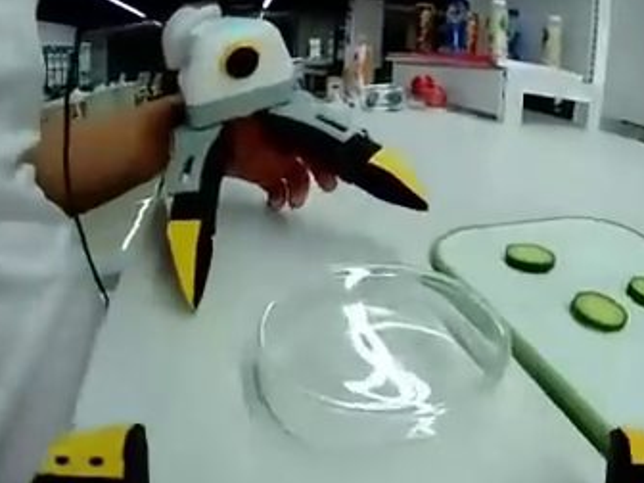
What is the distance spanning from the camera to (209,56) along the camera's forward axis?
0.744 feet

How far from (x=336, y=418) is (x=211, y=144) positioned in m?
0.183

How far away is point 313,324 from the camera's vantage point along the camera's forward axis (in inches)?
7.60

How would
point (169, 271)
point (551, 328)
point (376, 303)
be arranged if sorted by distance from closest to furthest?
point (551, 328)
point (376, 303)
point (169, 271)

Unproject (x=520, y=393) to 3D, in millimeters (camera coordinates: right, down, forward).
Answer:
(79, 63, 141)

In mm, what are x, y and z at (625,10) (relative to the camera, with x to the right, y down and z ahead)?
(2065, -1664, 1889)

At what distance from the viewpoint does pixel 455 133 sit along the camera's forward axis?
2.314 feet

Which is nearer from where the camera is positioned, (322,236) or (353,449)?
(353,449)

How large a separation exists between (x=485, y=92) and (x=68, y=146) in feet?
3.164

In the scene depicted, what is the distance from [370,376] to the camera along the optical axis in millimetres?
159

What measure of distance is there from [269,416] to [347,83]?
1308 millimetres

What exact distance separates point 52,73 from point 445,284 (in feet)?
21.414

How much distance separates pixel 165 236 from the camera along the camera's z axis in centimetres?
29.5

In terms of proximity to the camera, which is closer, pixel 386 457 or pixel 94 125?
pixel 386 457

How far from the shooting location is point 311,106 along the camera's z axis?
27.2 cm

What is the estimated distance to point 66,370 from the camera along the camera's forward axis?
0.158 metres

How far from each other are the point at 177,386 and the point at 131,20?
6721mm

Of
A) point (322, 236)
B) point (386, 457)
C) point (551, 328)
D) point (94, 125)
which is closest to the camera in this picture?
point (386, 457)

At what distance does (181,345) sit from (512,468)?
0.150 meters

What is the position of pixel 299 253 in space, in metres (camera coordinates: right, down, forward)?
(-0.014, 0.008, 0.265)

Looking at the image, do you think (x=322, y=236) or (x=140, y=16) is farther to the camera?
(x=140, y=16)

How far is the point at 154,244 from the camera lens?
0.927 feet

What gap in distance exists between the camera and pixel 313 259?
25.6cm
